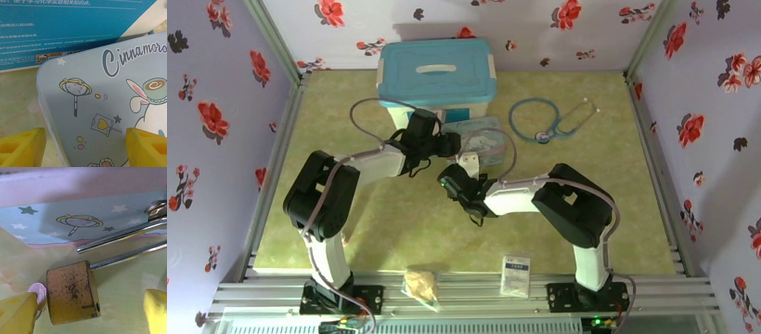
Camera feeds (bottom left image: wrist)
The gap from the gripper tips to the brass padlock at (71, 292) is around 1.3cm.
